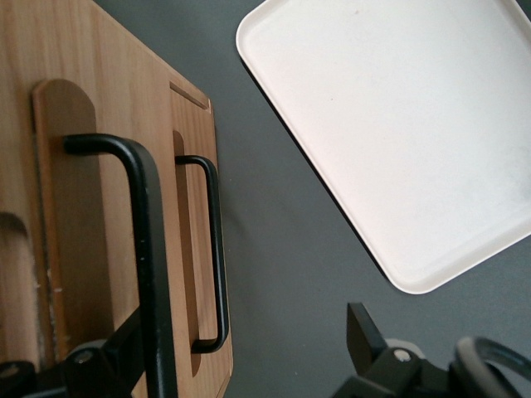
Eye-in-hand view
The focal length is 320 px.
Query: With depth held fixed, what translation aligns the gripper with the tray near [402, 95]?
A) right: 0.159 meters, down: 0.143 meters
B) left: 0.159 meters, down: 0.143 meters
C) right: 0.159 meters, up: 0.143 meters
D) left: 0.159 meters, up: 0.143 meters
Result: C
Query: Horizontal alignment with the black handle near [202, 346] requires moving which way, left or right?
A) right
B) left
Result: B
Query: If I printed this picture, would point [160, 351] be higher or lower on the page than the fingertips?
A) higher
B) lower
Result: B
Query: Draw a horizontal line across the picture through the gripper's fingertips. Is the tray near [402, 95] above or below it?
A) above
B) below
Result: A
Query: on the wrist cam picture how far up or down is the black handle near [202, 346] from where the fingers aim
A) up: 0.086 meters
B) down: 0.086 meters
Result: B
